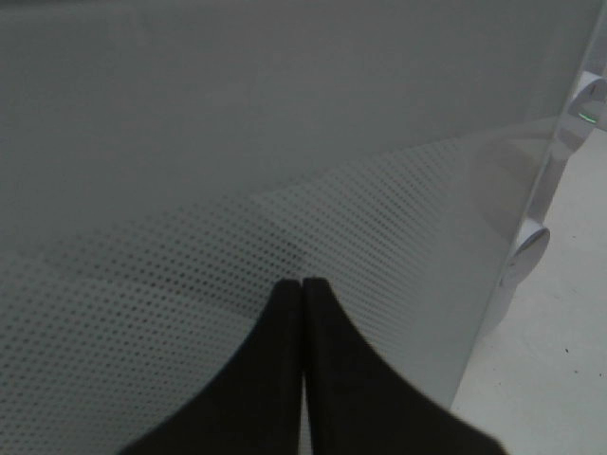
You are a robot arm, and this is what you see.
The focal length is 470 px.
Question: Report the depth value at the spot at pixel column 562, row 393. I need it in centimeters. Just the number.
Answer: 35.0

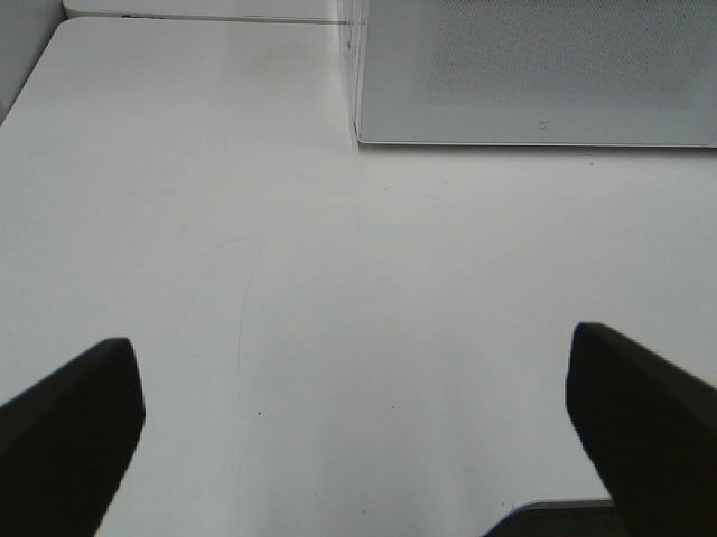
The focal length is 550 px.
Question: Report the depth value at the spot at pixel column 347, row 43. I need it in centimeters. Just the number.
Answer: 61.3

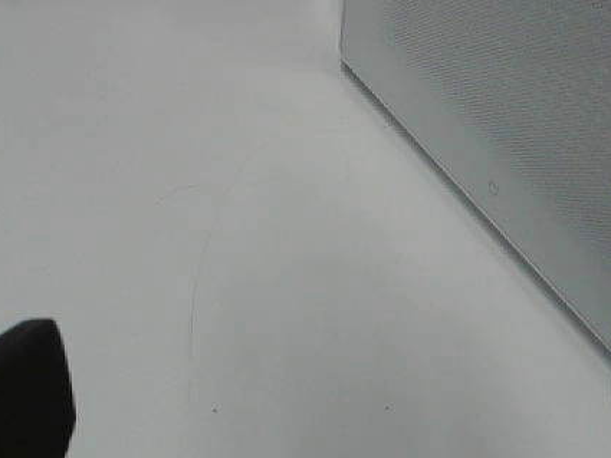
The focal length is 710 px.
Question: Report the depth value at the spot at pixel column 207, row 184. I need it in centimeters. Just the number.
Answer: 47.1

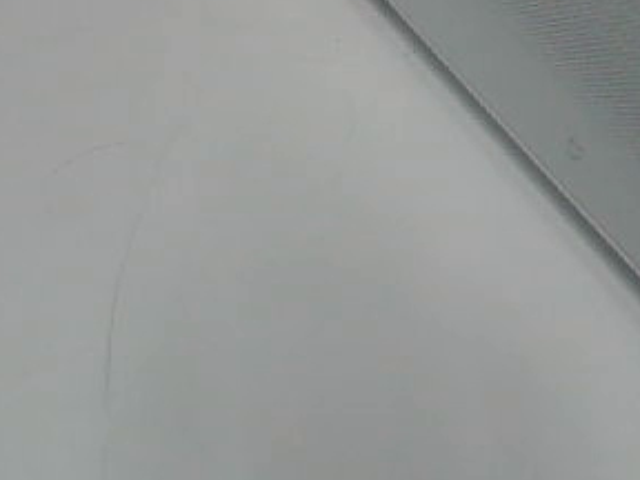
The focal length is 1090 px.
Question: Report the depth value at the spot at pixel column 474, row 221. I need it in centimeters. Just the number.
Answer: 44.8

